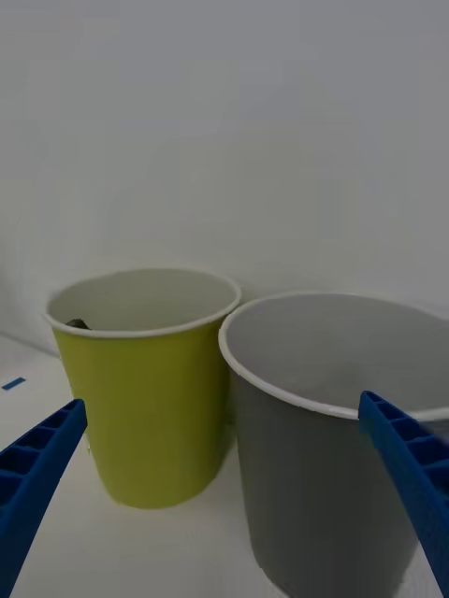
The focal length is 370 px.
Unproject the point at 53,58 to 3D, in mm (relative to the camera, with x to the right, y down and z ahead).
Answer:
(-223, -325, 484)

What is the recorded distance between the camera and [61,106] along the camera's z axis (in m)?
0.506

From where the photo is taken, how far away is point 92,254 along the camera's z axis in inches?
22.43

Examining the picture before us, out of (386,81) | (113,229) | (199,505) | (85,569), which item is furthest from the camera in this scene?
(113,229)

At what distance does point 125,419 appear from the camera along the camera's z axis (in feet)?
1.153

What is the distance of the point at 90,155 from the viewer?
50.5 centimetres

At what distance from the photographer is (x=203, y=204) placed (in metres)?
0.435

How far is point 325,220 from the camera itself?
36.7 centimetres

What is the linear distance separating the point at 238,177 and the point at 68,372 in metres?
0.268

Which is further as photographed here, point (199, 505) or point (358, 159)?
point (199, 505)

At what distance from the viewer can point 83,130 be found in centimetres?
49.7

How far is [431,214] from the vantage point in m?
0.319

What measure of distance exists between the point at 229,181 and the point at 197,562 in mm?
391

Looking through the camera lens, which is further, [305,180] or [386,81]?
[305,180]

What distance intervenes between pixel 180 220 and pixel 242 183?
100 mm

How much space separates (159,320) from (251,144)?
0.239m

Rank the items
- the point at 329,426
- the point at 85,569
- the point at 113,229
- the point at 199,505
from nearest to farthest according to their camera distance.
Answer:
the point at 329,426 → the point at 85,569 → the point at 199,505 → the point at 113,229

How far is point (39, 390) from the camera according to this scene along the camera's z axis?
2.041 feet

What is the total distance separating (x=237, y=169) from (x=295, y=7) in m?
0.149

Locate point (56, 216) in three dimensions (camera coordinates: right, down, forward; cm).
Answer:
(-26.3, -13.7, 58.6)

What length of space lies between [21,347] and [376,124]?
29.84 inches

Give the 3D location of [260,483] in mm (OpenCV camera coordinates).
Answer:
(32, 145, 292)

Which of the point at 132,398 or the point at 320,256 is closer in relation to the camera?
the point at 132,398
